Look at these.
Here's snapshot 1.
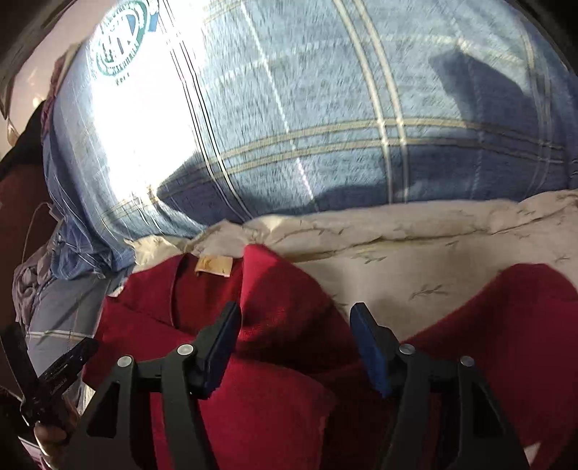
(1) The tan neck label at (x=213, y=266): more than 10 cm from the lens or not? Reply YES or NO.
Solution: YES
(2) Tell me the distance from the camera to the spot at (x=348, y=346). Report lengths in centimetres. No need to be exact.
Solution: roughly 12 cm
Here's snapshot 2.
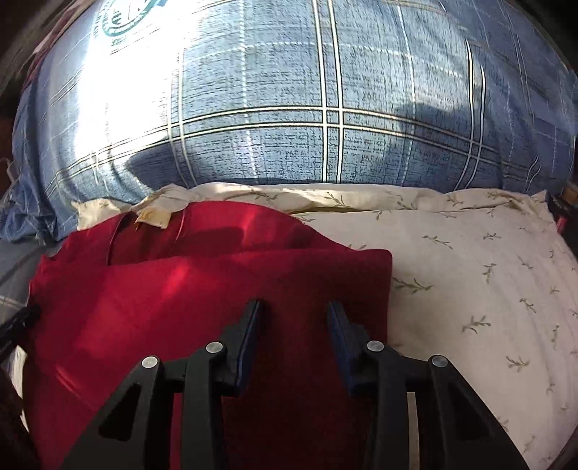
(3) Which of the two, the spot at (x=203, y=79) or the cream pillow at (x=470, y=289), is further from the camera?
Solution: the spot at (x=203, y=79)
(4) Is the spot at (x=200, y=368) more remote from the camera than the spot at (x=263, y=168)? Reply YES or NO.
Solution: NO
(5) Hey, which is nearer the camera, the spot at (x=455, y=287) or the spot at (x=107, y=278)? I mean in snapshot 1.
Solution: the spot at (x=455, y=287)
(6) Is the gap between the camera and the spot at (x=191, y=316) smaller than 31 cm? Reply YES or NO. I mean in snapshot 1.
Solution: YES
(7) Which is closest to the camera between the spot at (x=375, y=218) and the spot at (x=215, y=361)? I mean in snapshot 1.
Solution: the spot at (x=215, y=361)
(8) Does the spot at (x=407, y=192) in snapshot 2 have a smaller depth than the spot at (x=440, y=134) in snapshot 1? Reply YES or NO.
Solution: NO
